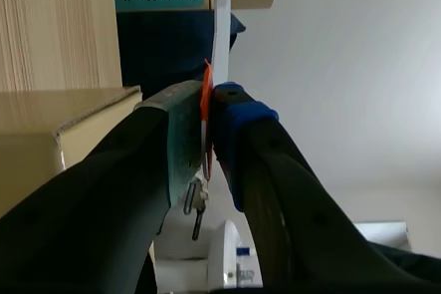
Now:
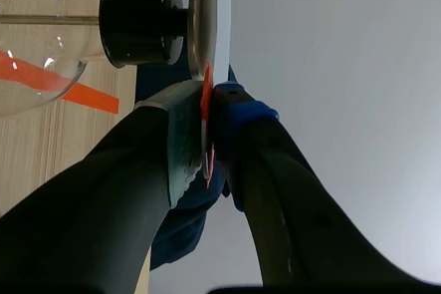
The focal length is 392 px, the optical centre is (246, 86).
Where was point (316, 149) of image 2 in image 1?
[316, 8]
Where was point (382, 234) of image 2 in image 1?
[380, 89]
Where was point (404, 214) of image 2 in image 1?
[403, 69]
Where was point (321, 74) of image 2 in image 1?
out of view
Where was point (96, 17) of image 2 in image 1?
out of view
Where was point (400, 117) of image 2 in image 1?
out of view
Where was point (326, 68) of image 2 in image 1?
out of view
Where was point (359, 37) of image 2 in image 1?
out of view
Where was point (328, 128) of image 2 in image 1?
out of view
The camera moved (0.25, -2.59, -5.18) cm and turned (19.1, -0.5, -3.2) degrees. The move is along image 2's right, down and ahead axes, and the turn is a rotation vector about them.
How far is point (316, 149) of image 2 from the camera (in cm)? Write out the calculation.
In image 1: (316, 8)
Lens distortion: small
Corrected for the turn = (316, 8) rotated by (-19.1, 0.5, 3.2) degrees = (320, 144)
Parallax in y = 144 - 149 = -5 px, too small to triangulate
Depth by eye: about 129.5 cm
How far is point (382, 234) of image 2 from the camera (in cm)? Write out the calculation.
In image 1: (380, 89)
Lens distortion: small
Corrected for the turn = (380, 89) rotated by (-19.1, 0.5, 3.2) degrees = (388, 234)
Parallax in x = 388 - 382 = 6 px, too small to triangulate
Depth by eye: about 153.5 cm
